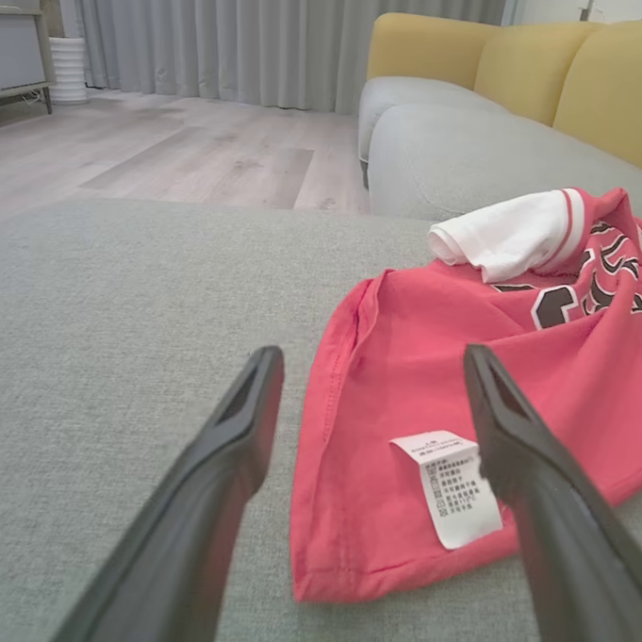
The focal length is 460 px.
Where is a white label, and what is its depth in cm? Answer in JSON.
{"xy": [460, 497], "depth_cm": 17.4}
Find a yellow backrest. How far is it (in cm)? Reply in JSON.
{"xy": [527, 56], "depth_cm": 184.2}
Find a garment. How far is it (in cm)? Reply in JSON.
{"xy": [628, 324], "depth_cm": 27.1}
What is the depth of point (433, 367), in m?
0.234
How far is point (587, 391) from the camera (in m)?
0.221
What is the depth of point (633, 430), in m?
0.216
